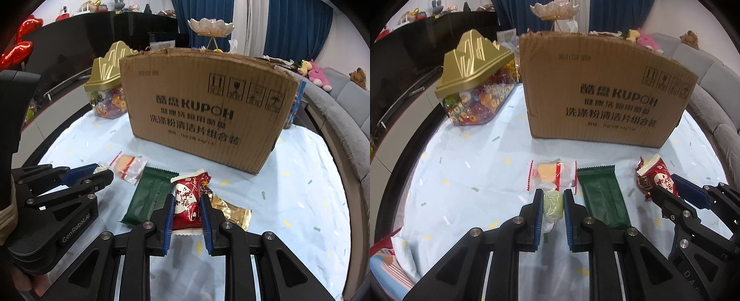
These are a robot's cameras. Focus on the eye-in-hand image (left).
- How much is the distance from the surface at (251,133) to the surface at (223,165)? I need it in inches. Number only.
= 2.9
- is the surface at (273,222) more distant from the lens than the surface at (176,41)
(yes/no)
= No
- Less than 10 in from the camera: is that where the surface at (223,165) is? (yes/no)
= Yes
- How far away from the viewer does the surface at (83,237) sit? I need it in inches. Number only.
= 5.1
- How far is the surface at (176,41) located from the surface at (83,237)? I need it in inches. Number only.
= 93.7
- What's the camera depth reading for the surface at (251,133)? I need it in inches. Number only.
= 6.1
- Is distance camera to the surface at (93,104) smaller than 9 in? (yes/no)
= No
